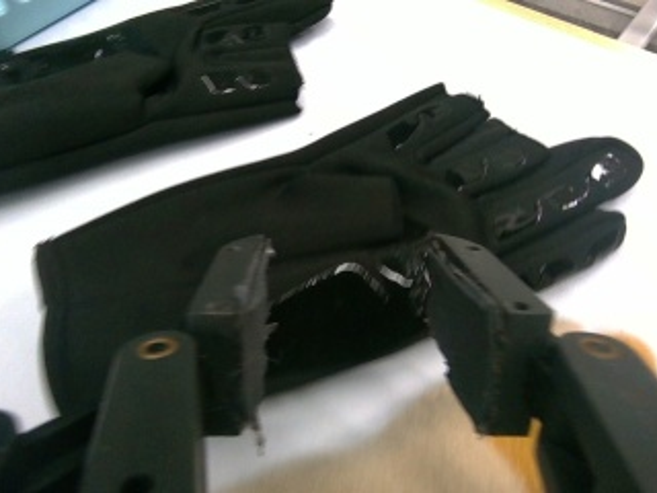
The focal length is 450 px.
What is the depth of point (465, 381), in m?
0.083
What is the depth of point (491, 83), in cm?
21.2
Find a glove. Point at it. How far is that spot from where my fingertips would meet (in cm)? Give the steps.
Where the fingertips would meet: pixel (346, 272), depth ~ 11.2 cm
Glove: pixel (426, 169), depth ~ 17.1 cm
Ahead = object depth - fingertip depth = 17.1 - 11.2 = 5.9 cm
Right of the fingertips ~ 3.5 cm
Down from the fingertips ~ -3.6 cm
Straight-line distance = sqrt(ahead**2 + right**2 + down**2) = sqrt(5.9**2 + 3.5**2 + (-3.6)**2) = 7.7 cm
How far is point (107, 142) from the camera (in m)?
0.187
